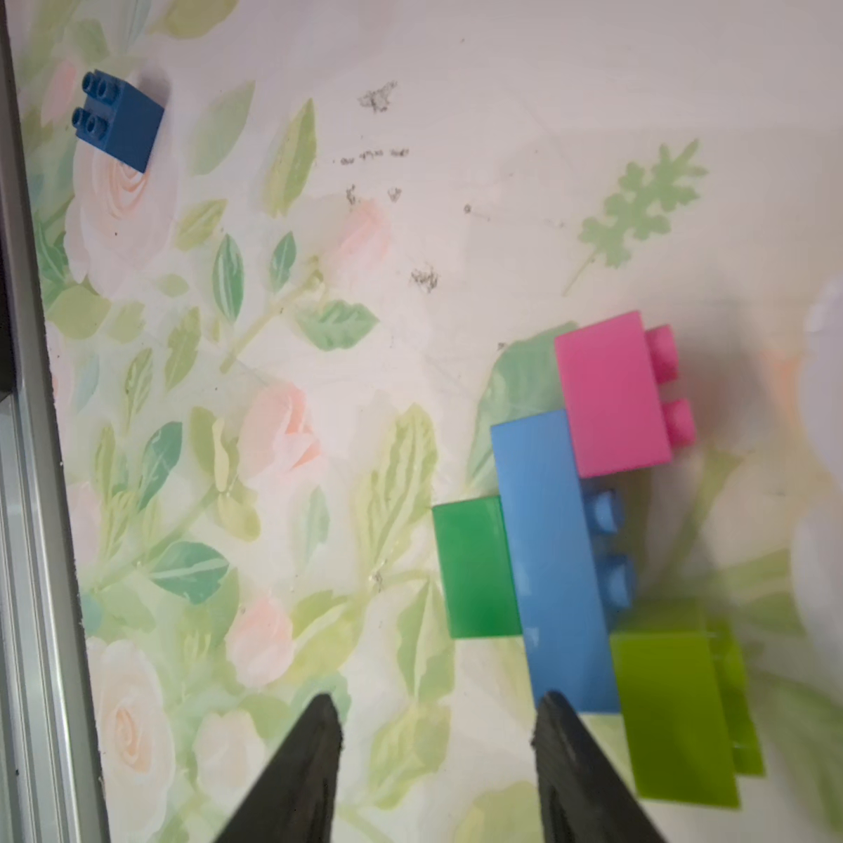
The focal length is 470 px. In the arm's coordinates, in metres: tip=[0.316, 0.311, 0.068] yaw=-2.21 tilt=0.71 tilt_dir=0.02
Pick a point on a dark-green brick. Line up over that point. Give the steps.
Dark-green brick: at (475, 565)
Spot straight below the gripper: (503, 650)
Offset right in the picture ≈ -0.008 m
Offset up in the picture ≈ 0.021 m
Picture right, in the arm's axes = (cos(yaw), sin(yaw)) = (cos(-2.21), sin(-2.21)) = (-0.597, -0.803)
Picture up, in the arm's axes = (-sin(yaw), cos(yaw)) = (0.803, -0.597)
Move = offset right · picture right + offset up · picture up = -0.008 · (-0.597, -0.803) + 0.021 · (0.803, -0.597) = (0.022, -0.006) m
Goal = tip + move = (0.316, 0.311) + (0.022, -0.006) = (0.338, 0.305) m
Length of the move = √(0.022² + (-0.006)²) = 0.023 m
Lined up before moving (within 0.02 m)? 0.023 ≥ 0.02, so no
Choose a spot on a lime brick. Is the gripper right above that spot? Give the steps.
Lime brick: at (679, 714)
Spot straight below the gripper: (503, 650)
Offset right in the picture ≈ 0.042 m
Offset up in the picture ≈ -0.005 m
Picture right, in the arm's axes = (cos(yaw), sin(yaw)) = (cos(-2.21), sin(-2.21)) = (-0.597, -0.803)
Picture up, in the arm's axes = (-sin(yaw), cos(yaw)) = (0.803, -0.597)
Move = offset right · picture right + offset up · picture up = 0.042 · (-0.597, -0.803) + (-0.005) · (0.803, -0.597) = (-0.029, -0.031) m
Goal = tip + move = (0.316, 0.311) + (-0.029, -0.031) = (0.287, 0.280) m
Length of the move = √((-0.029)² + (-0.031)²) = 0.042 m
Lined up (within 0.02 m)? 0.042 ≥ 0.02, so no
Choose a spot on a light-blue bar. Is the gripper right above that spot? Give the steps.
Light-blue bar: at (555, 556)
Spot straight below the gripper: (503, 650)
Offset right in the picture ≈ 0.015 m
Offset up in the picture ≈ 0.026 m
Picture right, in the arm's axes = (cos(yaw), sin(yaw)) = (cos(-2.21), sin(-2.21)) = (-0.597, -0.803)
Picture up, in the arm's axes = (-sin(yaw), cos(yaw)) = (0.803, -0.597)
Move = offset right · picture right + offset up · picture up = 0.015 · (-0.597, -0.803) + 0.026 · (0.803, -0.597) = (0.012, -0.028) m
Goal = tip + move = (0.316, 0.311) + (0.012, -0.028) = (0.328, 0.283) m
Length of the move = √(0.012² + (-0.028)²) = 0.030 m
Lined up (within 0.02 m)? 0.030 ≥ 0.02, so no
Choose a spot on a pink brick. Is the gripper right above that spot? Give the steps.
Pink brick: at (612, 395)
Spot straight below the gripper: (503, 650)
Offset right in the picture ≈ 0.030 m
Offset up in the picture ≈ 0.062 m
Picture right, in the arm's axes = (cos(yaw), sin(yaw)) = (cos(-2.21), sin(-2.21)) = (-0.597, -0.803)
Picture up, in the arm's axes = (-sin(yaw), cos(yaw)) = (0.803, -0.597)
Move = offset right · picture right + offset up · picture up = 0.030 · (-0.597, -0.803) + 0.062 · (0.803, -0.597) = (0.032, -0.061) m
Goal = tip + move = (0.316, 0.311) + (0.032, -0.061) = (0.348, 0.250) m
Length of the move = √(0.032² + (-0.061)²) = 0.069 m
Lined up (within 0.02 m)? 0.069 ≥ 0.02, so no
